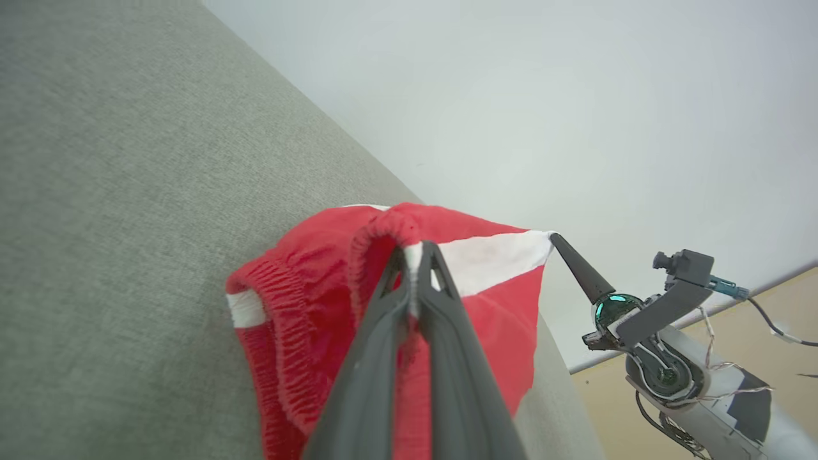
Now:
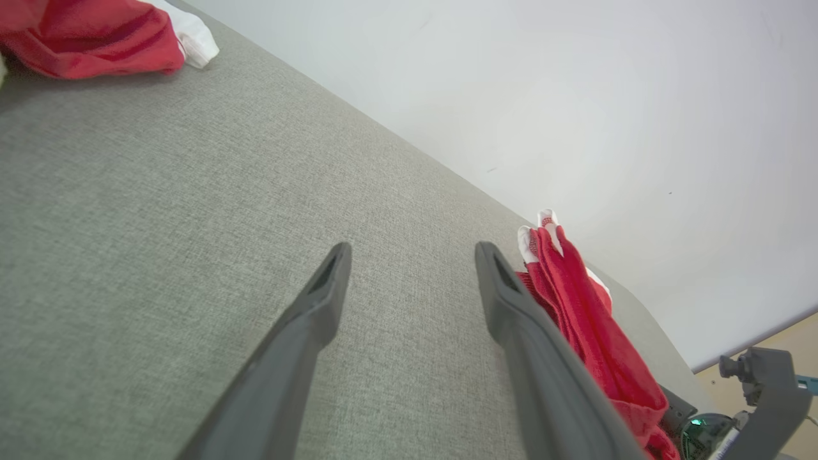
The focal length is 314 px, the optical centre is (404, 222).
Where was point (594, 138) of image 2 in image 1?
[515, 156]
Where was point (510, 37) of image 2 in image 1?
[457, 35]
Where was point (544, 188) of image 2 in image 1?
[461, 194]
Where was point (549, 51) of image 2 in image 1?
[491, 60]
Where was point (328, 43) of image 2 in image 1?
out of view
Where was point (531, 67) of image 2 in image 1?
[471, 72]
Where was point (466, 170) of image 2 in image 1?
[389, 162]
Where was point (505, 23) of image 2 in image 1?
[455, 18]
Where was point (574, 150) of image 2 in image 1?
[495, 163]
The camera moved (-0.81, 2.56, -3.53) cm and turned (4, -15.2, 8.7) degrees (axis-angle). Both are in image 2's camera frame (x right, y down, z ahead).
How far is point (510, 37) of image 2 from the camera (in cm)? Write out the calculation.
Same point in image 1: (457, 35)
Lens distortion: small
With the camera's turn undone = (457, 35) rotated by (-4, 15.2, -8.7) degrees = (515, 39)
Disparity in x = 515 − 510 = 5 px, too small to triangulate
Estimated depth ≈ 48.9 cm
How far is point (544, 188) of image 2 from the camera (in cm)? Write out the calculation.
Same point in image 1: (461, 194)
Lens distortion: small
With the camera's turn undone = (461, 194) rotated by (-4, 15.2, -8.7) degrees = (549, 199)
Disparity in y = 199 − 188 = 11 px
Pixels from centre = 199 − 222 = -23 px
Depth = (focal length × move down − pixels from centre × move ahead) ÷ disparity = (314 × 2.56 − (-23) × (-3.53)) ÷ 11 = (803.84 − 81.19) ÷ 11 = 722.65 ÷ 11 = 65.7 cm
